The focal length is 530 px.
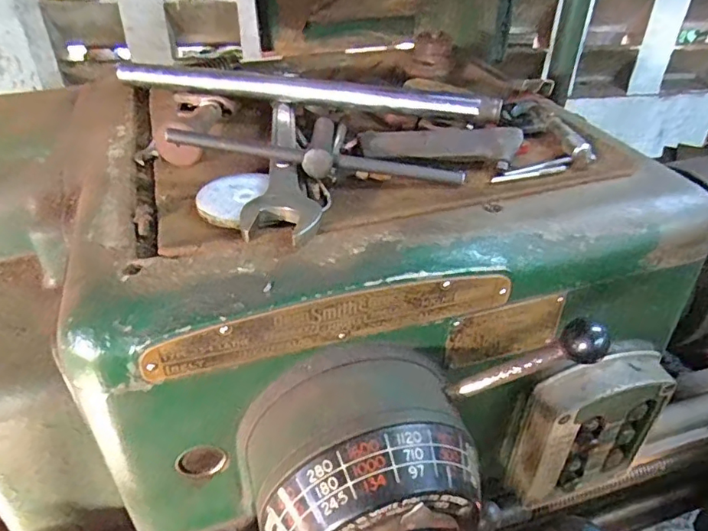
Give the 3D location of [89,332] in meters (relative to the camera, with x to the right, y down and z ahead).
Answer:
(-0.159, 0.040, 0.317)

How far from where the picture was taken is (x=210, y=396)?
36.2cm

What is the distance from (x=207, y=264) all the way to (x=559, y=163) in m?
0.318

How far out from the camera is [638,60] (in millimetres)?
1682

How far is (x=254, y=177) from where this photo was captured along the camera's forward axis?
43.6 cm

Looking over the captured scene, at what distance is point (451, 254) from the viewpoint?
37.3 cm

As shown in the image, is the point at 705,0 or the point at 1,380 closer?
the point at 1,380

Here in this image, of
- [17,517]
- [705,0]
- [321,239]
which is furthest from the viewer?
[705,0]

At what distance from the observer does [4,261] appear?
499 millimetres

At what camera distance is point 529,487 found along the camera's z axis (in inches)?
20.27

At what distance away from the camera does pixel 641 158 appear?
47.1 centimetres

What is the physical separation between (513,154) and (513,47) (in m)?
1.353

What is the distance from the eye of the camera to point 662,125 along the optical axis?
1812mm

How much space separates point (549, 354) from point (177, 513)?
12.47 inches

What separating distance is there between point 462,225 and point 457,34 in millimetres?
798

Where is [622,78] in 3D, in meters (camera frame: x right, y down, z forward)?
(0.884, -0.616, 1.730)

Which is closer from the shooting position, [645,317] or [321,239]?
[321,239]

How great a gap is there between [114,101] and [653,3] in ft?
5.407

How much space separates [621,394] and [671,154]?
0.911 metres

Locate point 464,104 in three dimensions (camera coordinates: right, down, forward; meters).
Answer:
(0.104, -0.151, 0.494)

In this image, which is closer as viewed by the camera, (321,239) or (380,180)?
(321,239)

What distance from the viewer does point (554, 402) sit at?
45.1cm

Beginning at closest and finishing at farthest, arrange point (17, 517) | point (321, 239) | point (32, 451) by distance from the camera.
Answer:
point (321, 239) < point (32, 451) < point (17, 517)
